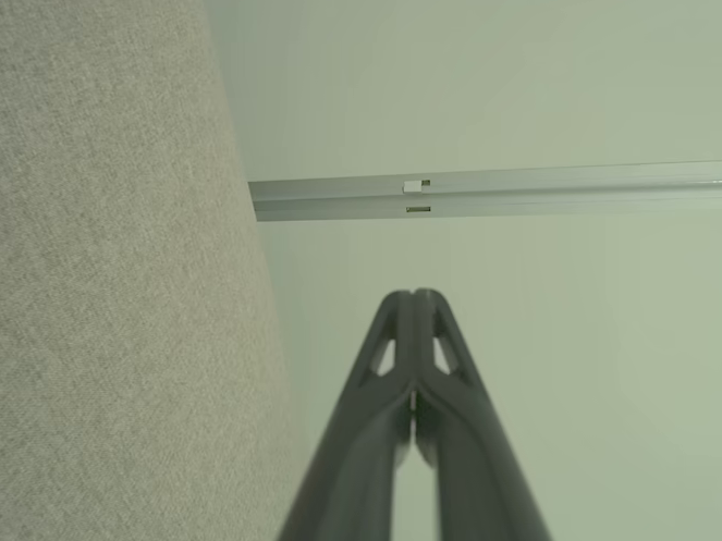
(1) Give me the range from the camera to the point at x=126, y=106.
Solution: The point at x=126, y=106 sits about 246 millimeters away.
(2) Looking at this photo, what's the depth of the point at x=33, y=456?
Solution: That's 183 millimeters.
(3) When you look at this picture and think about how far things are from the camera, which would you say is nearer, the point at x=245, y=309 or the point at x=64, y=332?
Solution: Should be the point at x=64, y=332.
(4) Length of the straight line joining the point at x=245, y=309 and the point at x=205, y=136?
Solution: I get 120 millimeters.
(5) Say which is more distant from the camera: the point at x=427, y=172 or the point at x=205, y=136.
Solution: The point at x=427, y=172, by depth.
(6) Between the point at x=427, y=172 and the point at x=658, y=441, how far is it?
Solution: Roughly 652 millimeters in a straight line.
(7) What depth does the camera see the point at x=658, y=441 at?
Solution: That's 914 millimeters.
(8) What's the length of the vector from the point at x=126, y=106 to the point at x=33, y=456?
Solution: It's about 150 millimeters.
